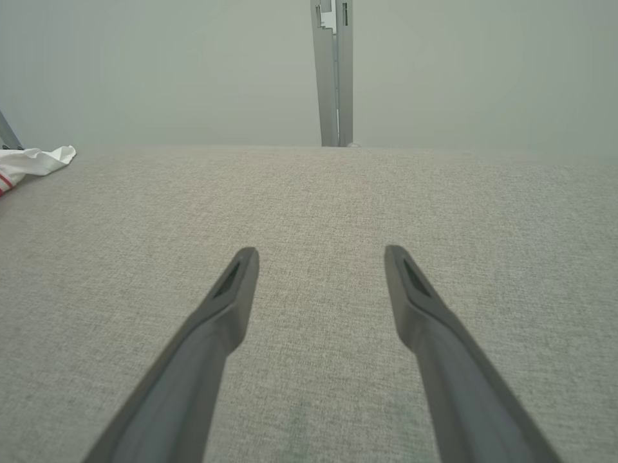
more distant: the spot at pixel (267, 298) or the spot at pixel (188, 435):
The spot at pixel (267, 298).
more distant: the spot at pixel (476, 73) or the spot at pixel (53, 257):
The spot at pixel (476, 73).
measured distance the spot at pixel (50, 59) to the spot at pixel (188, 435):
1.028 m.
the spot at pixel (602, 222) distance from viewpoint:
0.233 m.
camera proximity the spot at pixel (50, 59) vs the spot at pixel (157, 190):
The spot at pixel (157, 190).
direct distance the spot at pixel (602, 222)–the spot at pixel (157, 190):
0.392 m.
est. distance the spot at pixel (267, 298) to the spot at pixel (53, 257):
0.191 m.
